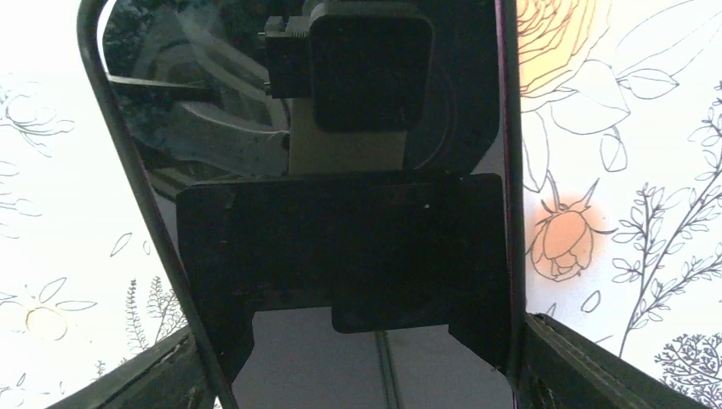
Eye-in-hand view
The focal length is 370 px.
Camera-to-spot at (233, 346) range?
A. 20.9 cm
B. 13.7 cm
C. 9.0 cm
C
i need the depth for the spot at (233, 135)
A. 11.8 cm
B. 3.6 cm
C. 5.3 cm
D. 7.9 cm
D
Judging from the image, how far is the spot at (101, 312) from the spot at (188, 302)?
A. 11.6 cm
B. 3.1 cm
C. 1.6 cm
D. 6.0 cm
B
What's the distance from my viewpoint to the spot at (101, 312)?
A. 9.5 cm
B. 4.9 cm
A
